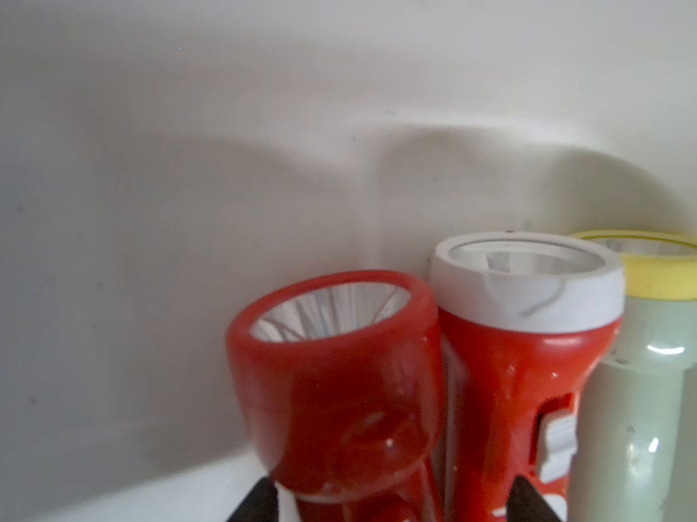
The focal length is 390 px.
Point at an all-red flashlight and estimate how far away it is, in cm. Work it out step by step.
Position in the image: (336, 378)
Endpoints: (262, 462), (434, 446)
Span in pixels = sqrt((434 - 262)^2 + (462 - 446)^2) = 173 px
Actual span ≈ 3.4 cm
Distance from the camera = focal length * actual span / span in pixels = 390 * 3.4 / 173 = 7.7 cm
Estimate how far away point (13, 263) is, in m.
0.081
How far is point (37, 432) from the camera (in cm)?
8.8
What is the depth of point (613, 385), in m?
0.122
